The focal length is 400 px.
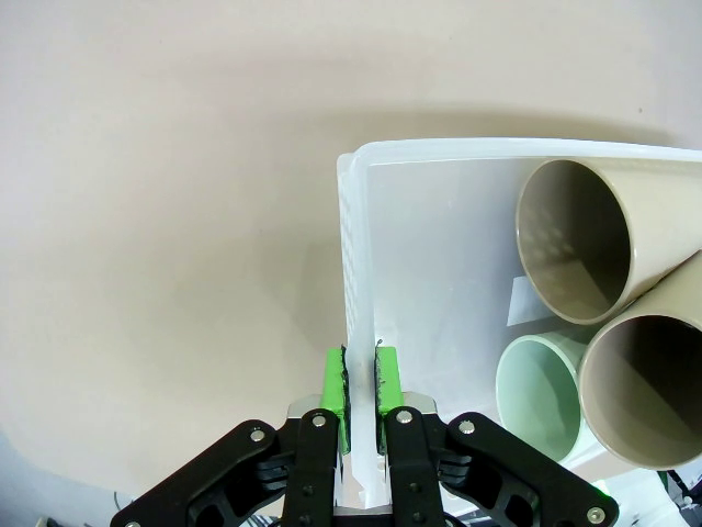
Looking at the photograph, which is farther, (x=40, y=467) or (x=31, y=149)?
(x=40, y=467)

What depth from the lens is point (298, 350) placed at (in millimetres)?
290

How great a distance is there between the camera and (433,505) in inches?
3.13

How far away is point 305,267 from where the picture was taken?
0.27 m

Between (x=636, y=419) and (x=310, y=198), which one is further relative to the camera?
(x=310, y=198)

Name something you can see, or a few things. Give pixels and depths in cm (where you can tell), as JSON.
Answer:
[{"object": "basket", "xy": [355, 254], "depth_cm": 15.3}, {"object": "paler beige cup", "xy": [575, 240], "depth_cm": 20.9}, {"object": "mint cup", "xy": [538, 390], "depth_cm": 23.1}, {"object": "brown cup", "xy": [648, 385]}]

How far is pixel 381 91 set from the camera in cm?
22.4

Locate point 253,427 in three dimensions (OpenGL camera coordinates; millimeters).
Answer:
(-28, -45, -105)

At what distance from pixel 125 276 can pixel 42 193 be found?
99 mm

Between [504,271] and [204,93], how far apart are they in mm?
215

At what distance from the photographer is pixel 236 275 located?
10.50 inches

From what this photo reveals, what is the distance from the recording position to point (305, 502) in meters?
0.08

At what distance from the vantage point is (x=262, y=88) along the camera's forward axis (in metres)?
0.22

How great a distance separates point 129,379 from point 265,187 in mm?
211

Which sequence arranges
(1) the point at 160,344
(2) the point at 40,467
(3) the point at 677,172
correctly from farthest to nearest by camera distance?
(2) the point at 40,467 → (1) the point at 160,344 → (3) the point at 677,172

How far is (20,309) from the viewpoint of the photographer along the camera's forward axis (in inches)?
10.84

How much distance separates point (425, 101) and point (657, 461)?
0.24 metres

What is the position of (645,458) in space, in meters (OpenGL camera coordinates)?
(0.150, -0.096, -0.145)
